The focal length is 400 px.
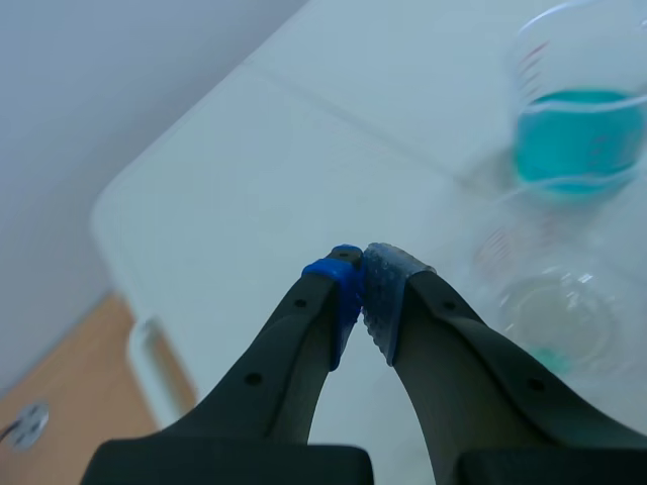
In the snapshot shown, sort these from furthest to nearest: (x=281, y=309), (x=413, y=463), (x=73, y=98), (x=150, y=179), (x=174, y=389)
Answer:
(x=73, y=98), (x=150, y=179), (x=174, y=389), (x=413, y=463), (x=281, y=309)

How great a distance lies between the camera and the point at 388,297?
11.1 centimetres

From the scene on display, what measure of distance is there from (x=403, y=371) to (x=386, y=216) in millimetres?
215

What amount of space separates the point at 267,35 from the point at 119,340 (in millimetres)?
550

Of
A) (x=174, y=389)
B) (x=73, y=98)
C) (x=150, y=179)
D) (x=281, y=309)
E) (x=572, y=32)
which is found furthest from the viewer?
(x=73, y=98)

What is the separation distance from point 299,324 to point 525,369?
0.044m

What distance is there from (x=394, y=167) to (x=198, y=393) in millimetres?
236

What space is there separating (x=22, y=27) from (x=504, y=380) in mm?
613

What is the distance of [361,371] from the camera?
26.0 centimetres

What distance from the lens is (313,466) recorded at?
1.75 inches

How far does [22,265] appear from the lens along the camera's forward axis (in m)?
0.587

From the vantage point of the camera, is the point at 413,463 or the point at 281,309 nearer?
the point at 281,309

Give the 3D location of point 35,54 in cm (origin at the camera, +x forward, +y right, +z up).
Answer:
(47.4, -35.0, 23.7)

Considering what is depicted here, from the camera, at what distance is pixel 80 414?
23.32 inches

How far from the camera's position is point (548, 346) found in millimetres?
227

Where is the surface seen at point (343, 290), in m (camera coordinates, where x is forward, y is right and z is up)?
(0.110, 0.005, -0.011)

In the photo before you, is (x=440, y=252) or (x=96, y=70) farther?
(x=96, y=70)

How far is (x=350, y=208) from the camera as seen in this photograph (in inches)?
12.97

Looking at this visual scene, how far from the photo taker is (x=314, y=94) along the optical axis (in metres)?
0.416

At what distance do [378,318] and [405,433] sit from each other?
0.148 m

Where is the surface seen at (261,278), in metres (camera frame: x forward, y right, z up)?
(0.327, -0.054, -0.023)

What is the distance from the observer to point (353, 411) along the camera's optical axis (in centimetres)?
24.9

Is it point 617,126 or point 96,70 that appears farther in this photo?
point 96,70
